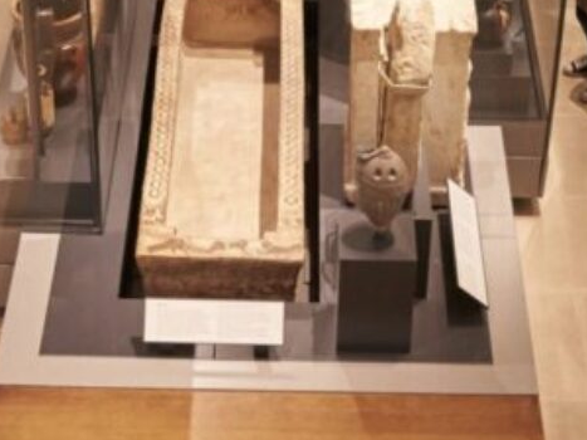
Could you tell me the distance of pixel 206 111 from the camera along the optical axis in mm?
7165

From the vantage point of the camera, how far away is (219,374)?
239 inches

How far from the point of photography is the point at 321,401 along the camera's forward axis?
599 centimetres

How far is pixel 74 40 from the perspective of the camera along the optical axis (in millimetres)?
6493

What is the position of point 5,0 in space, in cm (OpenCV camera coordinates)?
(-92, -70, 628)

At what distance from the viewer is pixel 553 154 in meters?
8.03

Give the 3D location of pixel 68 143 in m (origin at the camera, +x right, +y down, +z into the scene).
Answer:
(-0.76, -0.26, 6.66)

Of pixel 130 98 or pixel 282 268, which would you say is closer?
pixel 282 268

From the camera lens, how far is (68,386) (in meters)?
6.01

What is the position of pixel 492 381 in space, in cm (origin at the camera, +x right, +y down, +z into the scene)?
(61, 49, 606)

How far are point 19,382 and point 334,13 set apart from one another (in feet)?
8.56

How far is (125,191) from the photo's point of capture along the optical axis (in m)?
6.92

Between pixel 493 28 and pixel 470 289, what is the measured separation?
1.70 metres

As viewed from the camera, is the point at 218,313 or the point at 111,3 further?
the point at 111,3

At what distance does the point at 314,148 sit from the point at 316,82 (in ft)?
1.83

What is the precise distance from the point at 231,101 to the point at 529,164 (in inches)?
46.9

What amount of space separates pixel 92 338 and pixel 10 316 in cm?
28

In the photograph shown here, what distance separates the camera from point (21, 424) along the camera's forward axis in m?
5.91

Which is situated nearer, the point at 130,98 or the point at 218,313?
the point at 218,313

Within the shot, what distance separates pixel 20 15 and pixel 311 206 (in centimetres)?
124

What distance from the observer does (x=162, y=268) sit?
614cm
